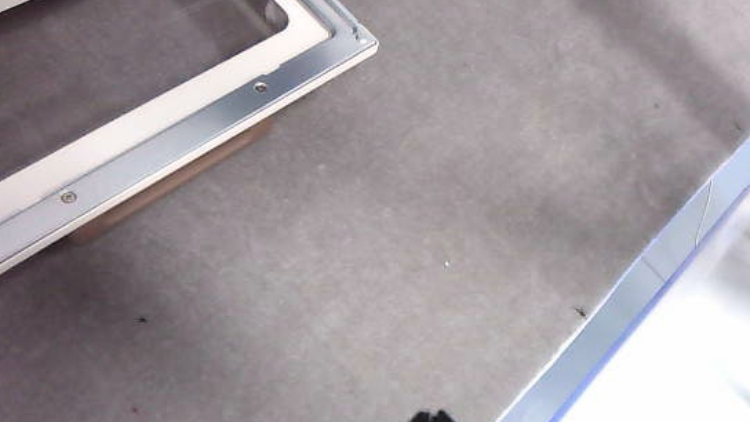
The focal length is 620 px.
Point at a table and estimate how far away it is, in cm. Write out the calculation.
Position in the image: (324, 291)
Endpoints: (263, 135), (513, 398)
Size in pixels = √((513 − 263)² + (398 − 135)²) = 363 px
Actual size ≈ 23.0 cm
Distance from the camera = focal length × actual size ÷ size in pixels = 620 × 23.0 ÷ 363 = 39.3 cm
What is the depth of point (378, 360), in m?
0.372
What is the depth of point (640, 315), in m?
0.447
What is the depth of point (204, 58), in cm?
40.7
